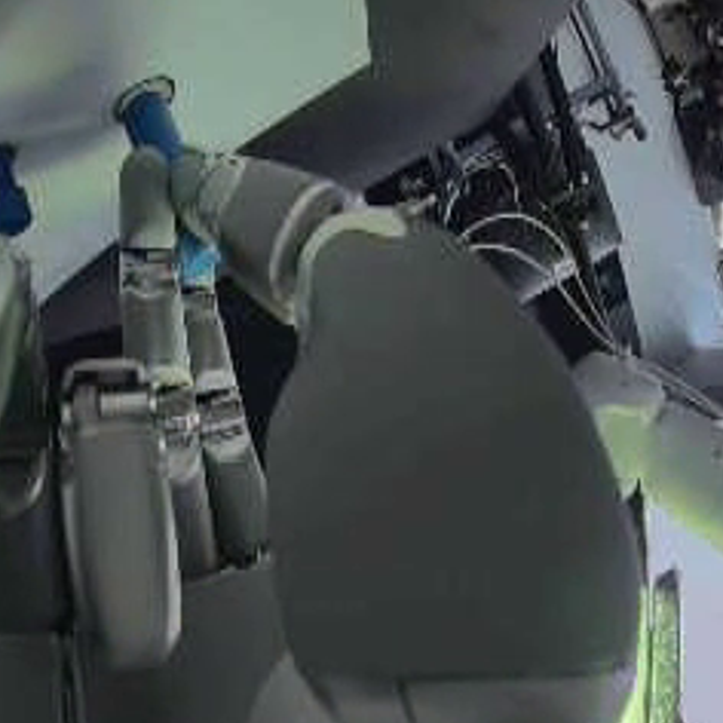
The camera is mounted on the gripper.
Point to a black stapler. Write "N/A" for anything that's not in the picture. N/A
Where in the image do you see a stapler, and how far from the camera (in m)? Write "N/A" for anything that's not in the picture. N/A
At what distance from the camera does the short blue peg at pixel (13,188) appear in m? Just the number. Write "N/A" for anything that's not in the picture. 0.083
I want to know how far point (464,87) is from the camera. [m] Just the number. 0.341
